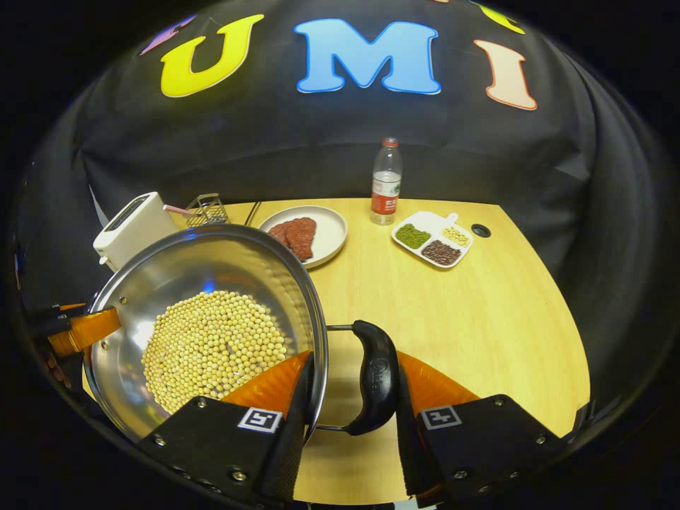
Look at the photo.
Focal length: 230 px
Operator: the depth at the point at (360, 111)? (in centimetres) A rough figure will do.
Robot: Approximately 45 centimeters
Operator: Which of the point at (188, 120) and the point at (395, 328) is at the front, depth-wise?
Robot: The point at (395, 328)
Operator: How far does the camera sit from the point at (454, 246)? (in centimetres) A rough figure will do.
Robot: Approximately 44 centimeters
